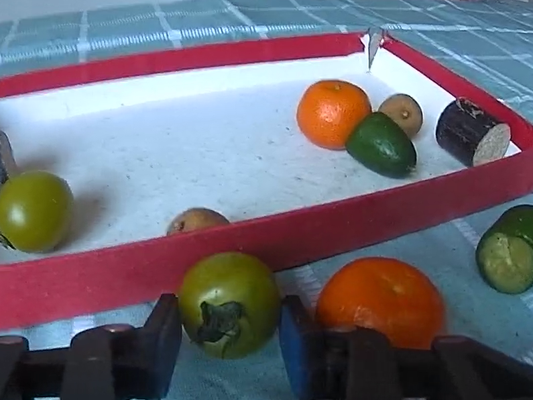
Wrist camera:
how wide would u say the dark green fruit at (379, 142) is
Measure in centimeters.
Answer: ~3.8cm
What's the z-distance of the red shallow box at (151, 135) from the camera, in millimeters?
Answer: ~297mm
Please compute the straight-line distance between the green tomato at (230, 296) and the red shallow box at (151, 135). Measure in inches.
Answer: ~6.4in
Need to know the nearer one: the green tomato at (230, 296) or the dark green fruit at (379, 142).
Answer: the green tomato
